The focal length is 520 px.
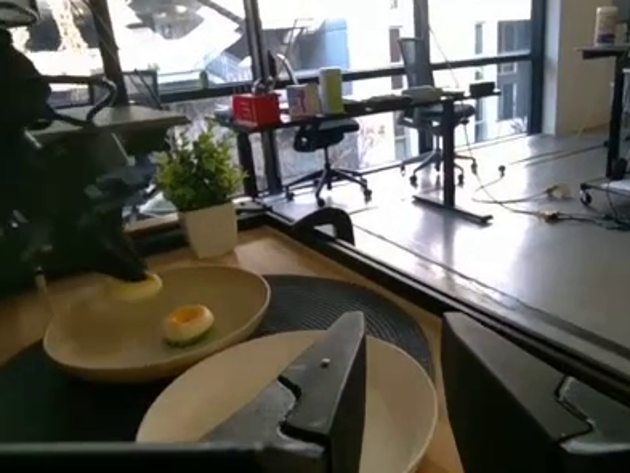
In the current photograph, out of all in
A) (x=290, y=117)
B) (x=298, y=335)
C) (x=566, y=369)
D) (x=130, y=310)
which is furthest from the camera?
(x=290, y=117)

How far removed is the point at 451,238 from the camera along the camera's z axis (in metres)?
3.12

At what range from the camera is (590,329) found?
2029 mm

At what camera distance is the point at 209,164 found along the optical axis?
69.3 centimetres

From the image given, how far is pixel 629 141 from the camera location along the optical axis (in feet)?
12.43

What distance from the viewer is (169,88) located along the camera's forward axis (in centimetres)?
344.5

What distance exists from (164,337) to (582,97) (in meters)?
5.45

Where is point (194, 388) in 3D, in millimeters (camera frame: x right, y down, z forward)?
(-89, 114, 397)

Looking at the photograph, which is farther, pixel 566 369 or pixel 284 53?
pixel 284 53

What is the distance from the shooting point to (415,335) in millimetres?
454

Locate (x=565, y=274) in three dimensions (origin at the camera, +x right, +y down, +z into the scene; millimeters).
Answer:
(1258, 193, 2506)

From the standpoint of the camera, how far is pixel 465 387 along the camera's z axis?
85 millimetres

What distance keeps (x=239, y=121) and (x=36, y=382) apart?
2192mm

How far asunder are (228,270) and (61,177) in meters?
0.18

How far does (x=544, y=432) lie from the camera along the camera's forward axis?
0.189 ft

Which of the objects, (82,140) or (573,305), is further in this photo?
(573,305)

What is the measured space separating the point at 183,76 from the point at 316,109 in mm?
1206

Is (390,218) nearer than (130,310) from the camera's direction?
No

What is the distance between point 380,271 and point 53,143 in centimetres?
33.6

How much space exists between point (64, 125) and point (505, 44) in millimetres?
5001

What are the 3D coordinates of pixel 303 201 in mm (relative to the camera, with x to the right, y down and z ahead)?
(-69, -245, 3656)

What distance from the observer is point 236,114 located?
2.62m

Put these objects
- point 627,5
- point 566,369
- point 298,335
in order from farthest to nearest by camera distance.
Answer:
point 627,5 → point 298,335 → point 566,369
